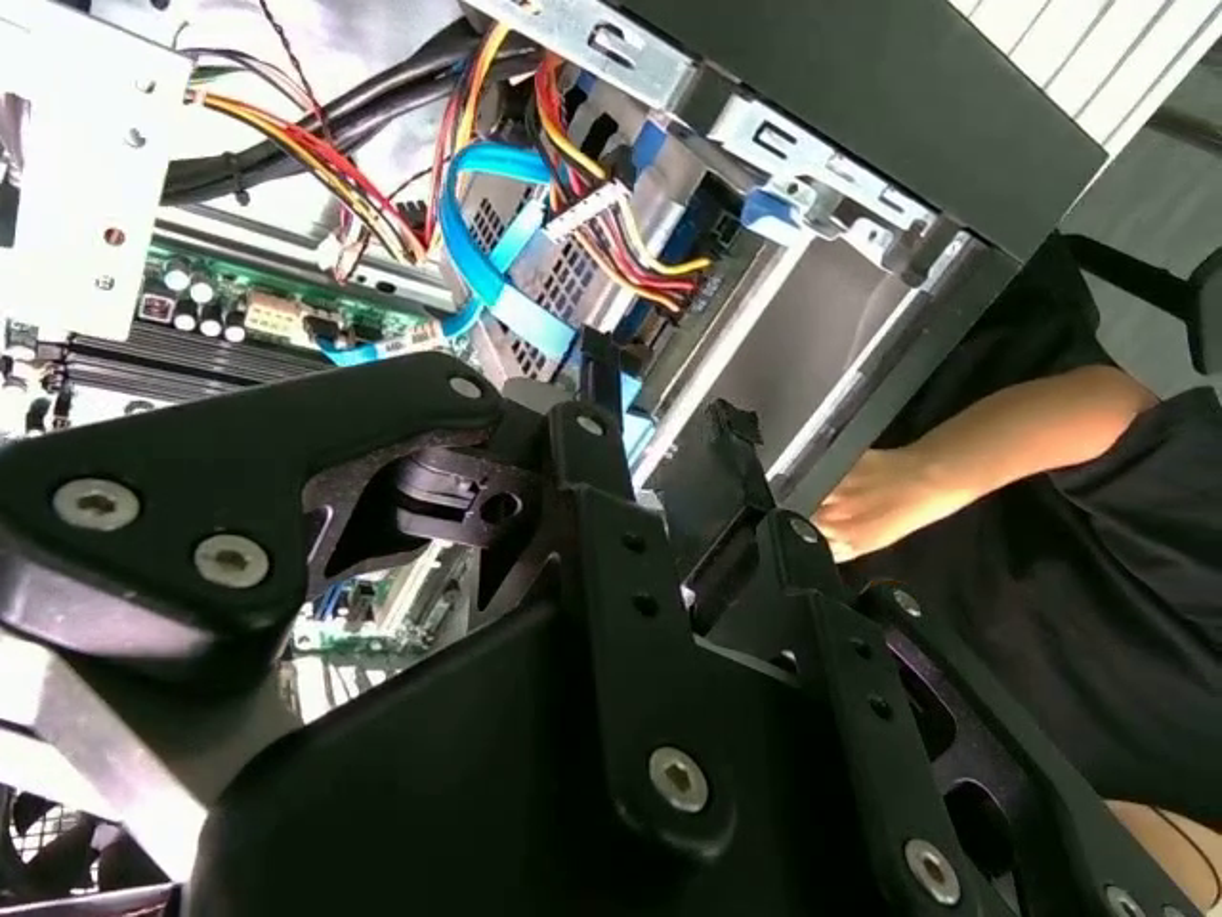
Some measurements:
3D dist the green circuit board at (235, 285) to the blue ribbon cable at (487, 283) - 195 mm
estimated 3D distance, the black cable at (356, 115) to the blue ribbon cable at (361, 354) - 91 mm
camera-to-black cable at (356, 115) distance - 239 mm
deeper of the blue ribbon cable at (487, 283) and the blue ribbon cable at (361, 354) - The blue ribbon cable at (361, 354)
